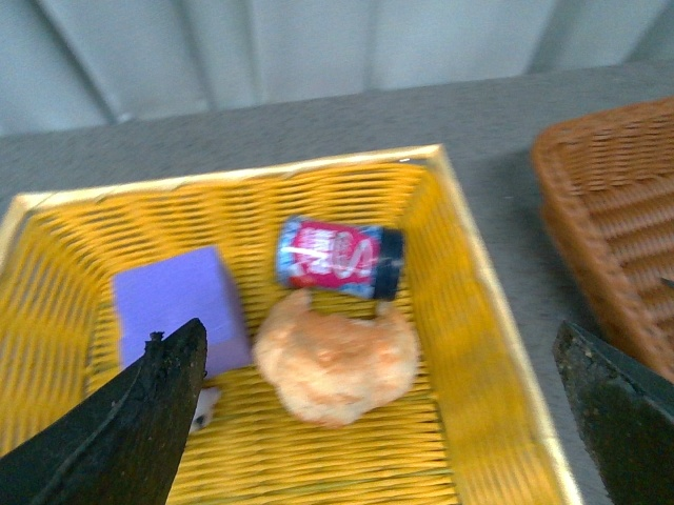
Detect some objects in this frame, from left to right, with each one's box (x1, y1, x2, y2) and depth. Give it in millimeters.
- yellow plastic bin: [0, 145, 580, 505]; 234 mm
- purple box: [113, 247, 252, 377]; 226 mm
- orange plush toy: [253, 289, 419, 427]; 222 mm
- brown woven basket: [532, 97, 674, 382]; 331 mm

